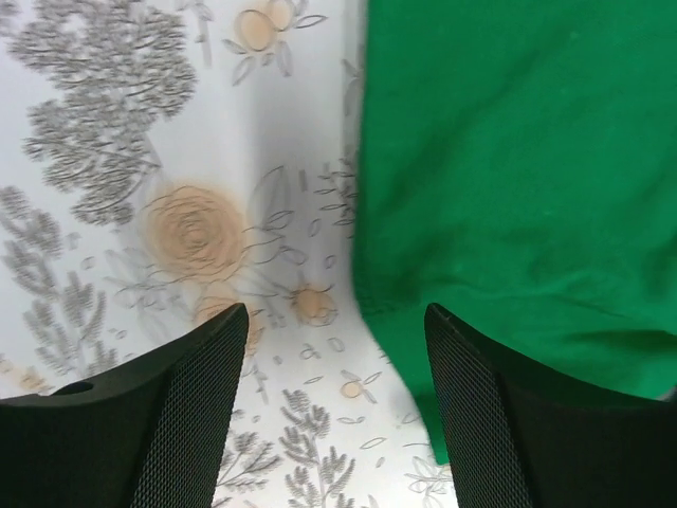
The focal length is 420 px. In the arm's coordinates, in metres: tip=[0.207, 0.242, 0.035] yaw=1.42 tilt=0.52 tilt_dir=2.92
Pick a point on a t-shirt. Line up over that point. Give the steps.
T-shirt: at (508, 159)
Where the gripper would land: (333, 285)
Error right in the image: about 0.063 m
Error up in the image: about 0.052 m
Image right, in the arm's axes = (cos(yaw), sin(yaw)) = (cos(1.42), sin(1.42)) = (0.150, 0.989)
Image up, in the arm's axes = (-sin(yaw), cos(yaw)) = (-0.989, 0.150)
Move = error right * image right + error up * image up = 0.063 * (0.150, 0.989) + 0.052 * (-0.989, 0.150) = (-0.042, 0.070) m
Goal = tip + move = (0.207, 0.242) + (-0.042, 0.070) = (0.165, 0.312) m
Length of the move = sqrt((-0.042)^2 + 0.070^2) = 0.082 m
Lined up before moving (within 0.02 m)? 0.082 >= 0.02, so no
